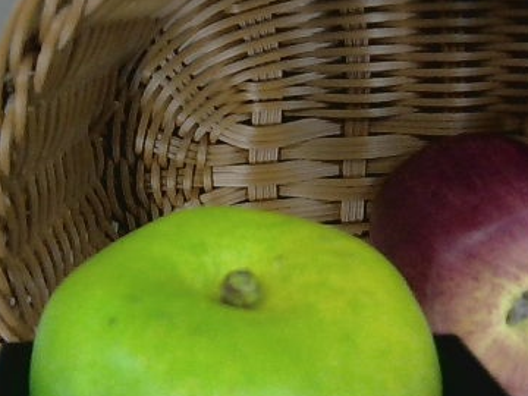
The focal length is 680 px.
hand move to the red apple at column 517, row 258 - 8.2 cm to the right / 1.4 cm up / 2.9 cm forward
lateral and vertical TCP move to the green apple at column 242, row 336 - 0.0 cm to the right / 2.3 cm up
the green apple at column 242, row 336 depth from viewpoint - 12.0 cm
